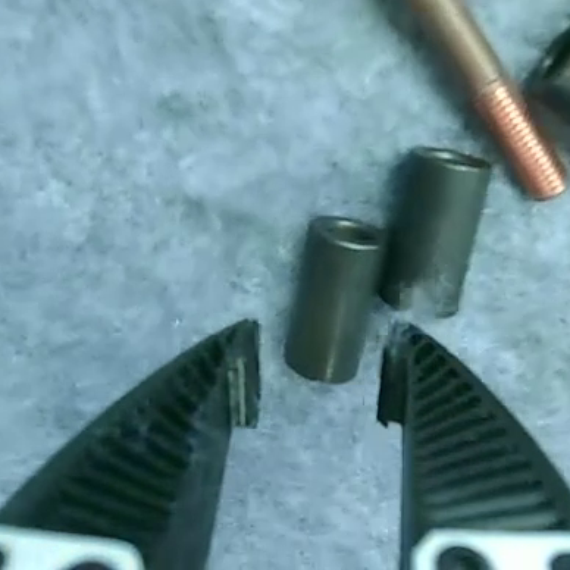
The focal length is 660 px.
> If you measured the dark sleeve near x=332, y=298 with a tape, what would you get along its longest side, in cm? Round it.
About 4 centimeters.
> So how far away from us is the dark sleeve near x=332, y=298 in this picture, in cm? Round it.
About 14 centimeters.
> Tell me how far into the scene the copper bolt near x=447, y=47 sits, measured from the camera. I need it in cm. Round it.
About 13 centimeters.
